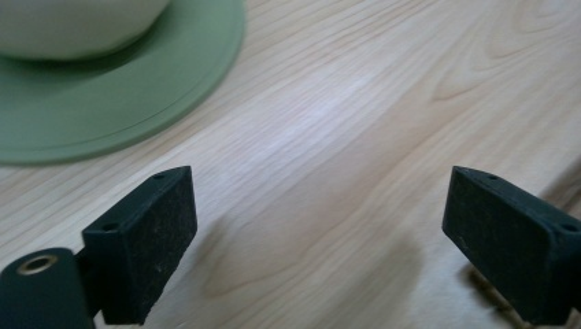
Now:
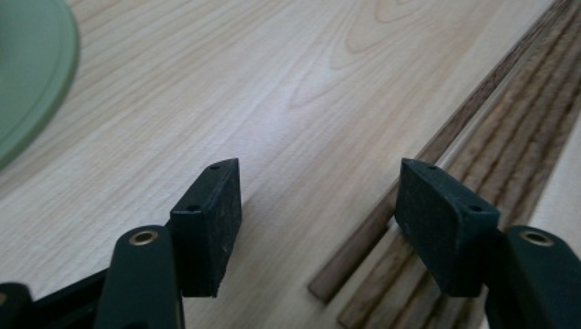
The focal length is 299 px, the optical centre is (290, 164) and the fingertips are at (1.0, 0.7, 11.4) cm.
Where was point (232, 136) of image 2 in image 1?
[380, 118]
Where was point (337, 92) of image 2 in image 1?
[479, 92]
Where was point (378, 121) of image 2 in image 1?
[519, 124]
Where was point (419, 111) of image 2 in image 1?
[561, 121]
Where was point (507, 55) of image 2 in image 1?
out of view
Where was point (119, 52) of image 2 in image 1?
[280, 28]
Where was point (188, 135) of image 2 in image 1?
[341, 110]
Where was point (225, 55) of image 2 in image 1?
[373, 43]
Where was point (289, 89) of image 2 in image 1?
[433, 83]
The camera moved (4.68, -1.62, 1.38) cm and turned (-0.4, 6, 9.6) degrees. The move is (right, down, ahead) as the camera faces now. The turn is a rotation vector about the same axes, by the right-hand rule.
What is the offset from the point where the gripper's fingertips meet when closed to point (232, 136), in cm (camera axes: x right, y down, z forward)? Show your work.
Same point in image 1: (380, 118)
Lens distortion: small
Without the rotation = (380, 118) rotated by (0.4, -6, -9.6) degrees = (338, 106)
Parallax in x = 338 - 232 = 106 px
Pixels from centre = 338 - 290 = 48 px
Depth = (focal length × move right - pixels from centre × move ahead) / parallax = (299 × 4.68 - 48 × 1.38) / 106 = (1399.32 - 66.24) / 106 = 1333.08 / 106 = 12.6 cm
Right of the camera = (x - centre x) × depth / focal length = (232 - 290) × 12.6 / 299 = -2.4 cm
Down from the camera = (y - centre y) × depth / focal length = (136 - 164) × 12.6 / 299 = -1.2 cm
From the fingertips = (right, down, depth) - fingertips = (-2.4, -1.2, 12.6) - (1.0, 0.7, 11.4) = (-3.4, -1.9, 1.2) cm
Between the fingers? no
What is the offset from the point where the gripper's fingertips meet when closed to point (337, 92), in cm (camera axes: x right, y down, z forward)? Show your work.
Same point in image 1: (479, 92)
Lens distortion: small
Without the rotation = (479, 92) rotated by (0.4, -6, -9.6) degrees = (425, 67)
Parallax in x = 425 - 337 = 88 px
Pixels from centre = 425 - 290 = 135 px
Depth = (focal length × move right - pixels from centre × move ahead) / parallax = (299 × 4.68 - 135 × 1.38) / 88 = (1399.32 - 186.3) / 88 = 1213.02 / 88 = 13.8 cm
Right of the camera = (x - centre x) × depth / focal length = (337 - 290) × 13.8 / 299 = 2.2 cm
Down from the camera = (y - centre y) × depth / focal length = (92 - 164) × 13.8 / 299 = -3.3 cm
From the fingertips = (right, down, depth) - fingertips = (2.2, -3.3, 13.8) - (1.0, 0.7, 11.4) = (1.2, -4.0, 2.4) cm
Between the fingers? no
